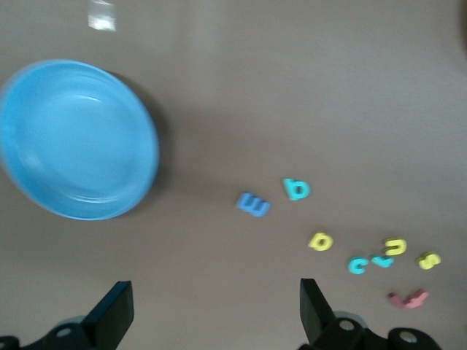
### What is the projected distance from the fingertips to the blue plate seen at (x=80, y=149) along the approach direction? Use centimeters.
Around 21.0 cm

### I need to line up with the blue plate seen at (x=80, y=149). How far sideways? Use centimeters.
Left by 19.3 cm

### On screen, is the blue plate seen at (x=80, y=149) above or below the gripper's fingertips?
Above

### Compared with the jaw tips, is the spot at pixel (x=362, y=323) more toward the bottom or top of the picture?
Bottom

